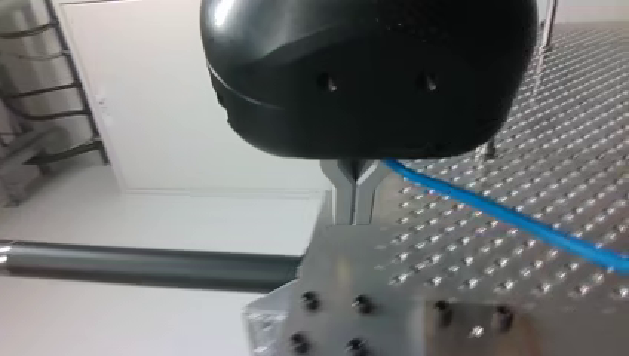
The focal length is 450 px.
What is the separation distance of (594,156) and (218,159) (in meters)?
1.341

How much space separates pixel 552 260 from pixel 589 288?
2.7cm

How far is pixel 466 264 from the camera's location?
280 mm

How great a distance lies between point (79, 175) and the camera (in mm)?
1889

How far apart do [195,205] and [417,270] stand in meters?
1.437

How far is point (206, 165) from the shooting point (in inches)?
63.19

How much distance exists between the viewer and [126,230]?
1522mm

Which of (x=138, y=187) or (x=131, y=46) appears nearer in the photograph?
(x=131, y=46)

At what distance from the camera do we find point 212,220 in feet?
5.032

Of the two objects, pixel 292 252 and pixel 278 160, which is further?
pixel 278 160

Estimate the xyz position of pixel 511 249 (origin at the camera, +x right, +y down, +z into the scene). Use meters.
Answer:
(0.121, 0.037, 0.287)

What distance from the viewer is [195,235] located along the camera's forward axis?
1.469 meters

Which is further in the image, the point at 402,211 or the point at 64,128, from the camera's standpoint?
the point at 64,128

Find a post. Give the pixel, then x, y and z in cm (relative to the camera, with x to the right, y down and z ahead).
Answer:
(149, 267), at (-13.0, 5.8, 34.4)

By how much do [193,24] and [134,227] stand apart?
694 mm

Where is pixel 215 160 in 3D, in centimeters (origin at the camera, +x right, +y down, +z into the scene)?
(-36.6, -11.0, 158.8)

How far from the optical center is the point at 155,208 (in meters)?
1.624

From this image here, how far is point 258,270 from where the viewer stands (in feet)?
1.085

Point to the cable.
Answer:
(519, 221)
